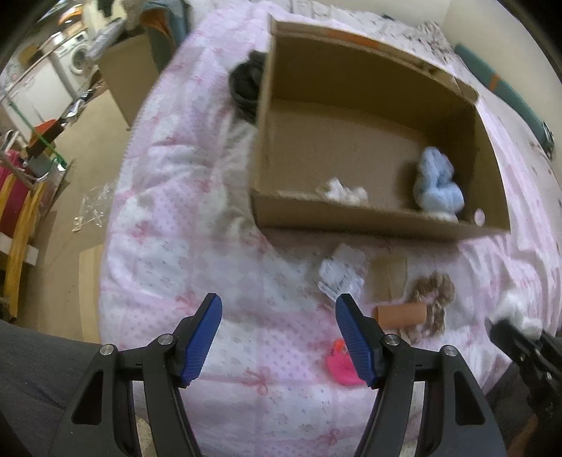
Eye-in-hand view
> The spot at pixel column 273, row 133 vs the spot at pixel column 246, row 55, which is nearer the lens? Answer in a sentence.
Of the spot at pixel column 246, row 55 and the spot at pixel column 273, row 133, the one nearer the lens is the spot at pixel column 273, row 133.
> Of the two, the spot at pixel column 146, row 187 and the spot at pixel column 215, row 70, which is closest to the camera? Answer in a sentence.
Of the spot at pixel column 215, row 70 and the spot at pixel column 146, row 187, the one nearer the lens is the spot at pixel column 146, row 187.
> Which is farther from the spot the photo was taken from, the spot at pixel column 120, row 108 or the spot at pixel column 256, row 224? Answer in a sentence.
Seen from the camera, of the spot at pixel column 120, row 108 and the spot at pixel column 256, row 224 the further one is the spot at pixel column 120, row 108.
